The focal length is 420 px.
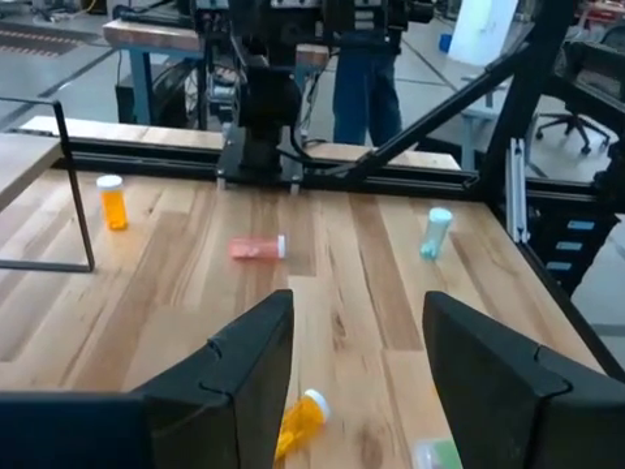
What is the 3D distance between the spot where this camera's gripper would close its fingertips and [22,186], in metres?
0.32

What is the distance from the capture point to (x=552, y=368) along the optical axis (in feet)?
0.21

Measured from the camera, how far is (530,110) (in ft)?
1.93

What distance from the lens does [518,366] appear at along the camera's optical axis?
0.07 meters

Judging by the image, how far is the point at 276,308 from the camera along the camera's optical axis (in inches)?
3.61

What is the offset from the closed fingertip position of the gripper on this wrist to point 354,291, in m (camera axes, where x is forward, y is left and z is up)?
(0.360, -0.033, -0.043)

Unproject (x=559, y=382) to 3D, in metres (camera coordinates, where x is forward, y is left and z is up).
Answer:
(0.060, -0.037, -0.022)

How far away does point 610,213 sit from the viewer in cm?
68.7

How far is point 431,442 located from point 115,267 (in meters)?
0.36

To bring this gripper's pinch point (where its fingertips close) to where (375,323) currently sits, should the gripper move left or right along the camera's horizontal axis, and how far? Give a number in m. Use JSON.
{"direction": "right", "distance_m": 0.051}

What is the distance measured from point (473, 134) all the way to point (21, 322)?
1.87 m

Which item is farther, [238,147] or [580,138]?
[580,138]

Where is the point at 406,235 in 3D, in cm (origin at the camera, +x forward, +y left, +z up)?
(57.4, -12.9, -0.1)

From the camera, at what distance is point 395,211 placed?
62.5cm

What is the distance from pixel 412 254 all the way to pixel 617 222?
0.43m

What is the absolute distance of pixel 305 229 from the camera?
560 mm

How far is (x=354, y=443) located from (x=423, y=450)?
0.178 ft

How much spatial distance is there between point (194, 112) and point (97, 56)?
6.381 ft

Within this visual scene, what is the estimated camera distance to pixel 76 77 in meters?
3.27

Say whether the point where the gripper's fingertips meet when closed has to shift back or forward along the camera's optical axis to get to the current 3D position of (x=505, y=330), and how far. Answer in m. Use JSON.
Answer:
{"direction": "back", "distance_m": 0.029}

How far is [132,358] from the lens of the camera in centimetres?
36.8

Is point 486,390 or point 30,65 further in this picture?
point 30,65

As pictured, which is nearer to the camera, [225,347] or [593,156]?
[225,347]

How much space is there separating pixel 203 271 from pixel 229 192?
18.2cm

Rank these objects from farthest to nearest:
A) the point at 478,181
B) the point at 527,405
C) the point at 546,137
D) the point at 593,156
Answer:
the point at 546,137, the point at 593,156, the point at 478,181, the point at 527,405

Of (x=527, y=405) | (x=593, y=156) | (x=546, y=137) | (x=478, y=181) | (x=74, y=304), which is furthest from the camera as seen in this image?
(x=546, y=137)

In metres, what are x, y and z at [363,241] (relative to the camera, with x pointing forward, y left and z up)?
(0.551, -0.068, -0.009)
